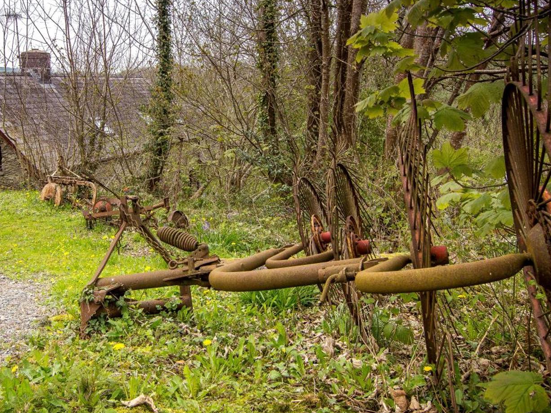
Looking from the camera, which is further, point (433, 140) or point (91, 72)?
point (91, 72)

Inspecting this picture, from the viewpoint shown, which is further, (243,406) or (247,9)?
(247,9)

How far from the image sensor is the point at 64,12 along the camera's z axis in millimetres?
11895

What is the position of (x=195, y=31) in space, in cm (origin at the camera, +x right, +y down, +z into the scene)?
(-171, -374, 1033)

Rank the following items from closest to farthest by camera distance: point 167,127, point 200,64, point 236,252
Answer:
point 236,252, point 200,64, point 167,127

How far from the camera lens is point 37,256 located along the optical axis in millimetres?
8194

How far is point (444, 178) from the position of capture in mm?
3268

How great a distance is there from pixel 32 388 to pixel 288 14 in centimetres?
727

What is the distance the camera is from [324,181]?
22.2ft

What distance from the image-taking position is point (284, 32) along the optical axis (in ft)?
29.0

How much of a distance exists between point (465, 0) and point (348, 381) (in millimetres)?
2313

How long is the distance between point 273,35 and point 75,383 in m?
7.23

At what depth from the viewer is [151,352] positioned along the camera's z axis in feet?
12.5

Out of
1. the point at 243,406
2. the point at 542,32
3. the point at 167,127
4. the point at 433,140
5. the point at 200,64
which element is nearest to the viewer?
the point at 542,32

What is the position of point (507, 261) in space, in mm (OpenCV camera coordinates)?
(753, 177, 1753)

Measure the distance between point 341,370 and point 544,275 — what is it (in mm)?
1886

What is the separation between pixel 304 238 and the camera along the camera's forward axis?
393cm

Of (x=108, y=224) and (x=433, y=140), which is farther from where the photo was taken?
(x=108, y=224)

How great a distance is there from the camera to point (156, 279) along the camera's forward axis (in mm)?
4020

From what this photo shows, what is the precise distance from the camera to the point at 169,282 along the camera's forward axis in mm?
3945

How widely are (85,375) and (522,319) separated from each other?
10.1 feet

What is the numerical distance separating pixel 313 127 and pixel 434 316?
6656 mm

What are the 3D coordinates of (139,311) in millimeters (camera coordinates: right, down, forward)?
(-1256, 964, 4483)
